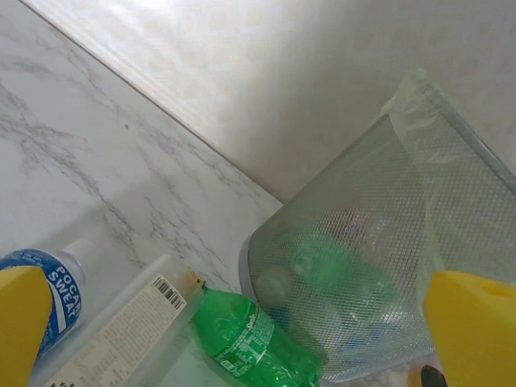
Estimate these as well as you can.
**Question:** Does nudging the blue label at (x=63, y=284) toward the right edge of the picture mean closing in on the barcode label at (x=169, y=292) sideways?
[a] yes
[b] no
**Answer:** [a]

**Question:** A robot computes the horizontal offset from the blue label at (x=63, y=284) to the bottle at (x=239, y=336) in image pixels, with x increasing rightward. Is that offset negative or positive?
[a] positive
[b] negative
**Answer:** [a]

